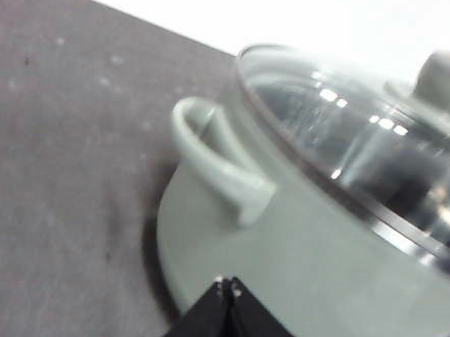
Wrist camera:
Q1. Direction to move the pot at (341, 188) so it's aligned with the gripper (right/left, image frame)?
A1. left

Q2. Will moving the gripper forward by 200 millimeters overshoot the pot at (341, 188) at the fingertips?
A2. yes

